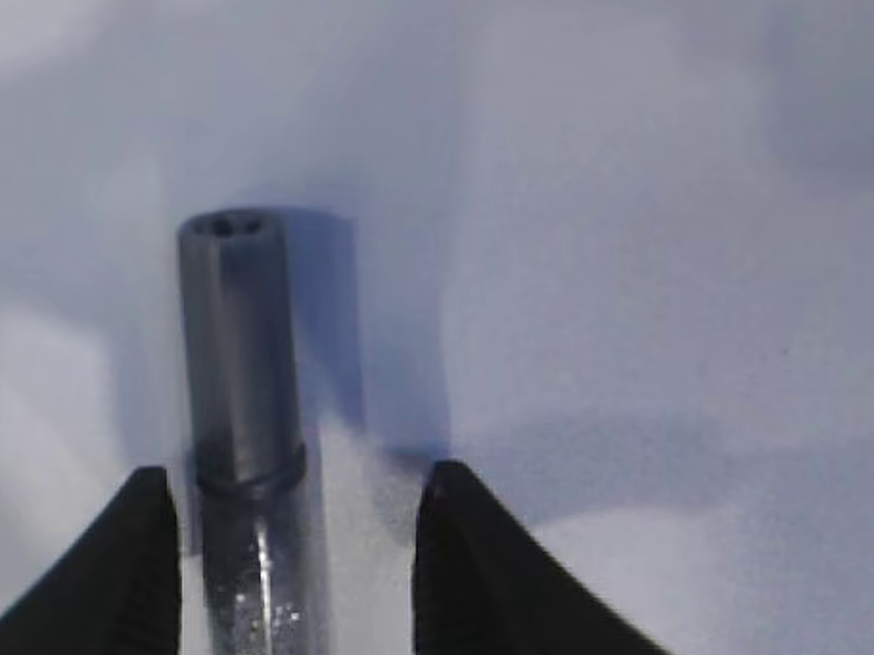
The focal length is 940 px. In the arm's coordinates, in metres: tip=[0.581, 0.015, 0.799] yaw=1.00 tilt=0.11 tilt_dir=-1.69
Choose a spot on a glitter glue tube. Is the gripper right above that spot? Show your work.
Glitter glue tube: pixel (253, 525)
Where the gripper would land: (292, 492)
Gap right in the image ≈ -0.003 m
Gap up in the image ≈ 0.005 m, after correcting for the viewing angle (in raw pixels, the point is below the landing spot)
Image right, in the arm's axes = (cos(yaw), sin(yaw)) = (cos(1.00), sin(1.00)) = (0.540, 0.841)
Image up, in the arm's axes = (-sin(yaw), cos(yaw)) = (-0.841, 0.540)
Move = gap right × image right + gap up × image up = -0.003 × (0.540, 0.841) + 0.005 × (-0.841, 0.540) = (-0.006, 0.000) m
Goal = tip + move = (0.581, 0.015) + (-0.006, 0.000) = (0.575, 0.015) m
Length of the move = √((-0.006)² + 0.000²) = 0.006 m
Lined up (within 0.02 m)? 0.006 < 0.02, so yes
